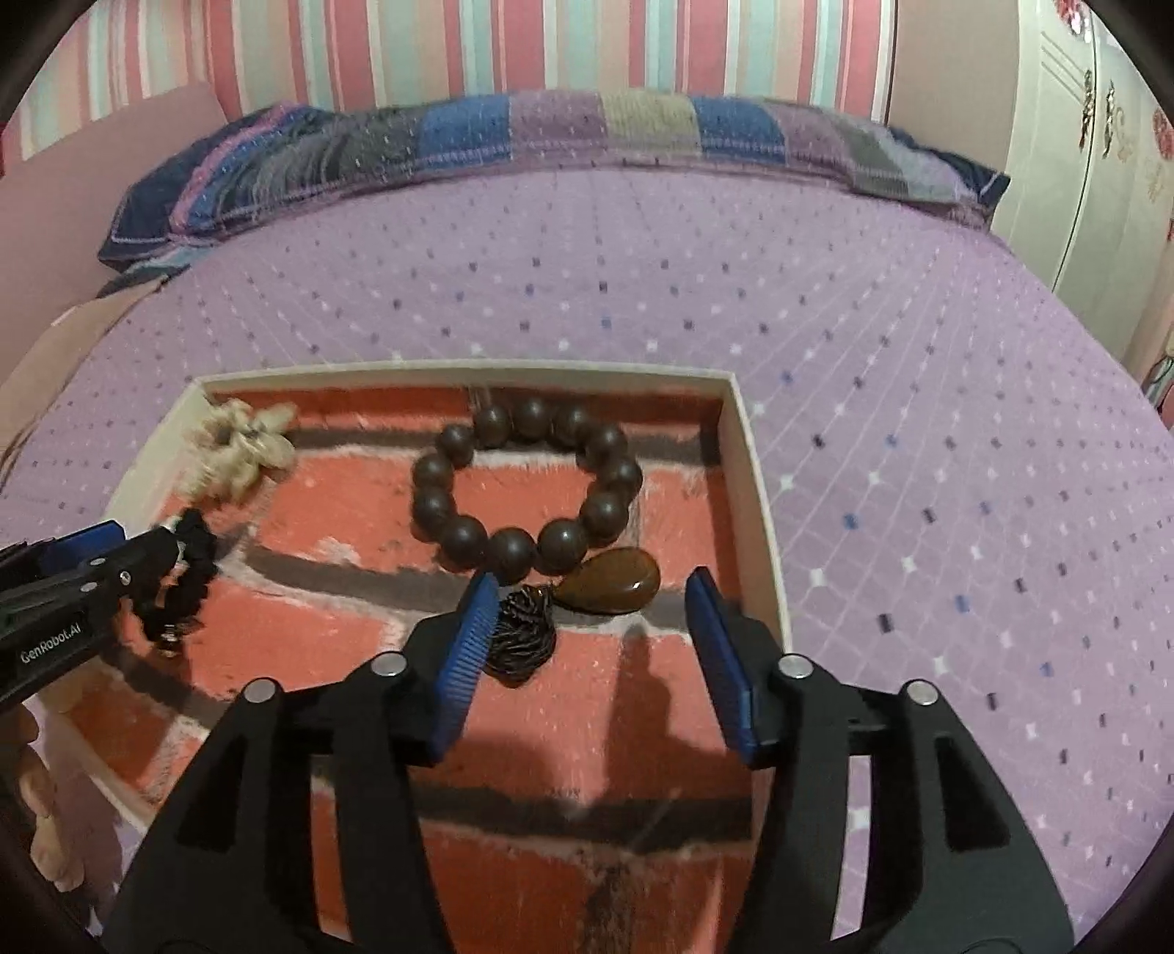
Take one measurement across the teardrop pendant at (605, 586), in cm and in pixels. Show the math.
Physical size ~ 2.3 cm
Endpoints: (597, 554), (613, 616)
Size in pixels = sqrt((613 - 597)**2 + (616 - 554)**2) = 64 px
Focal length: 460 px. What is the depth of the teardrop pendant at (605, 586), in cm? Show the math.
Depth = focal length * physical size / size in pixels = 460 * 2.3 / 64 = 16.5 cm
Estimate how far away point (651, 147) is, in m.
0.627
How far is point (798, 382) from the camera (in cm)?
25.0
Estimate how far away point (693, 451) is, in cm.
21.2
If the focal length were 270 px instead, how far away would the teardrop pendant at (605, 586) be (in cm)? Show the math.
Depth = focal length * physical size / size in pixels = 270 * 2.3 / 64 = 9.7 cm
